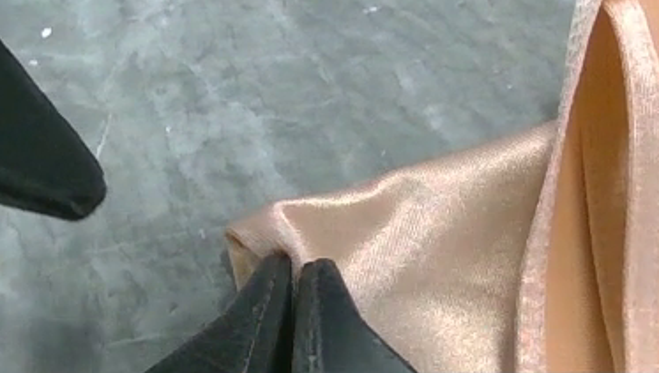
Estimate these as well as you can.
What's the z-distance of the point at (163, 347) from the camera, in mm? It's about 156 millimeters away.
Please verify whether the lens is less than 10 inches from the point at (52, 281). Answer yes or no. Yes.
